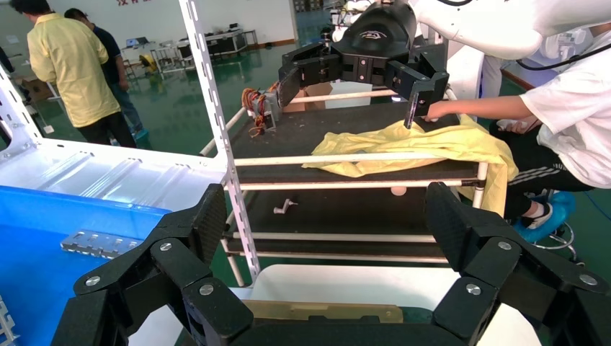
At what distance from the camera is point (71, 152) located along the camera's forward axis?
74.1 centimetres

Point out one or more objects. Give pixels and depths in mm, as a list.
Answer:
- yellow cloth [403, 144]: 1103 mm

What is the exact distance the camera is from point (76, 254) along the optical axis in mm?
463

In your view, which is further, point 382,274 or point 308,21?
point 308,21

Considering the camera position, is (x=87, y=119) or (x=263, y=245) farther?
(x=87, y=119)

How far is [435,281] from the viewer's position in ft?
2.418

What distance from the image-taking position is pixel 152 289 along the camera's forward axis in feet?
0.331

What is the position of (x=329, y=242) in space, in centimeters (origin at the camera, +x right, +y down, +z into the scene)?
(10.2, 28.7, 136.9)

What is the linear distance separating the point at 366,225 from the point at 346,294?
0.755 meters

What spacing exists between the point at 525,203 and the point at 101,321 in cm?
146.4

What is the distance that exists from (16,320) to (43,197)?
182 mm

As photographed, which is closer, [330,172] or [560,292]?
[560,292]

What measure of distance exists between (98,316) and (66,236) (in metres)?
0.536

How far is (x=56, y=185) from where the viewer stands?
2.033 feet

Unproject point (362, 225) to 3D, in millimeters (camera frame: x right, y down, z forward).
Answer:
(257, 223, 1445)

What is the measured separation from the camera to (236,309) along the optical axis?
7.8 centimetres

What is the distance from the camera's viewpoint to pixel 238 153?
4.084 ft

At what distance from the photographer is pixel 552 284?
93 mm
